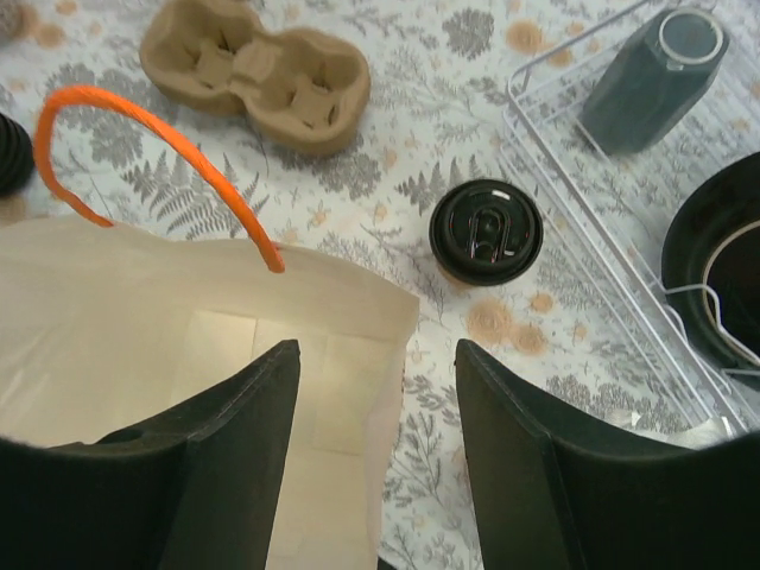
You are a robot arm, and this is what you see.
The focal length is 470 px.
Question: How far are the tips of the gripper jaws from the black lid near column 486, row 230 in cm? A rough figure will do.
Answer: 24cm

